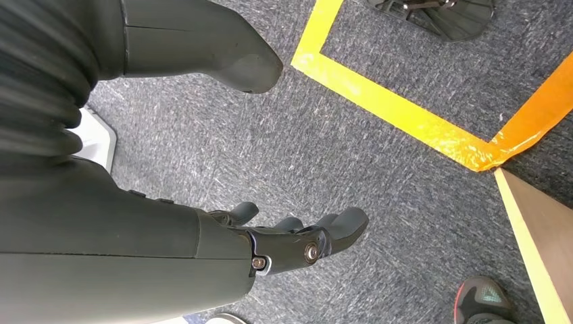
- Which one's further back, the spot at (291, 56) or the spot at (450, 167)?
- The spot at (291, 56)
- Range to the spot at (409, 160) in centimetres?
- Approx. 64.8 centimeters
- Please report the distance between the lens and the spot at (559, 202). Use centimetres.
- Approx. 52.5 centimeters
- In this picture, how far from the camera is the spot at (305, 96) in centimetres?
- Approx. 75.1 centimeters
- The spot at (507, 167) and the spot at (89, 150): which is further from the camera?
- The spot at (89, 150)
- Find the distance between the spot at (409, 160) and the spot at (507, 167). Use centimetres.
- Approx. 17.2 centimeters
- Measure how far the spot at (559, 202) and the spot at (89, 150) are from each other. Use centimetres.
- Approx. 157.5 centimeters
